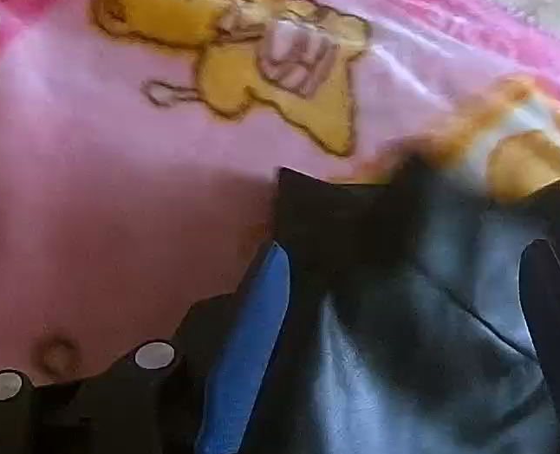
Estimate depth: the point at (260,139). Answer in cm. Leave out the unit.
32.1

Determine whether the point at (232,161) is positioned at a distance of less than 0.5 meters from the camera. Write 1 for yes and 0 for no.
1

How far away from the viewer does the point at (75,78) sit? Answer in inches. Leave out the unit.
11.1

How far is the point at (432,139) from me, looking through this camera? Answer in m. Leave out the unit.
0.379

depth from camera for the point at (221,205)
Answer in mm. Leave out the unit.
281

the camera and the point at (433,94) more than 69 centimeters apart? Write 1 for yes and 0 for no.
0

